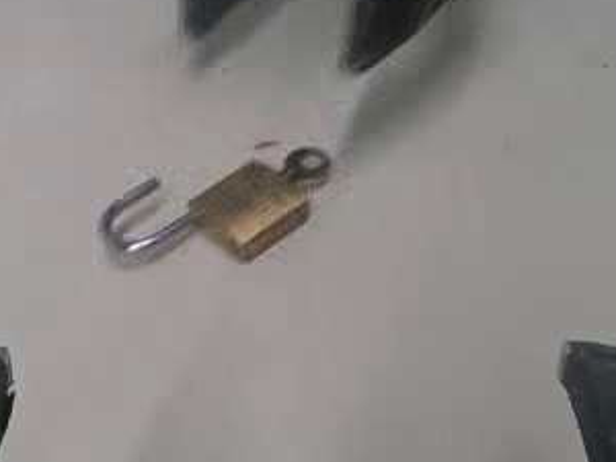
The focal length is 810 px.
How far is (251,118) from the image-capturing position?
0.811 feet

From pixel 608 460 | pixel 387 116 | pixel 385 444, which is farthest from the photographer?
pixel 387 116

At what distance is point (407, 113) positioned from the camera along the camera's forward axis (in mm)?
237

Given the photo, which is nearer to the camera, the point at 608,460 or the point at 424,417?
the point at 608,460

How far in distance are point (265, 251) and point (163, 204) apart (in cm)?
3.8

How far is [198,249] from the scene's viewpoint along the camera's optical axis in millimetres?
211

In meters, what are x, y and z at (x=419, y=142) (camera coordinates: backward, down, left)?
(-0.227, -0.024, -0.030)

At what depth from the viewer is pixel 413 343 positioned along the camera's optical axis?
0.585 feet

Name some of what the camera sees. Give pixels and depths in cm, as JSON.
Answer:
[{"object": "padlock", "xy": [247, 206], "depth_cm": 21.2}]

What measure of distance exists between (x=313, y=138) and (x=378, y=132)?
1.8 cm

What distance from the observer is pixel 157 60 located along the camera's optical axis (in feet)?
0.91

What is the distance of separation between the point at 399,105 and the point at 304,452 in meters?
0.11

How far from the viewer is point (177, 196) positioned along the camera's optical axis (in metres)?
0.23

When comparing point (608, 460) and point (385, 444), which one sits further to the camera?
point (385, 444)

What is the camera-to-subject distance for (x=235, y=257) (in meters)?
0.21

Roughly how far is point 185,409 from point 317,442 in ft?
0.10

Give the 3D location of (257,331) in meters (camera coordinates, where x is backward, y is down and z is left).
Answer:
(-0.189, 0.024, 0.012)

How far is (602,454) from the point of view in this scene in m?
0.10
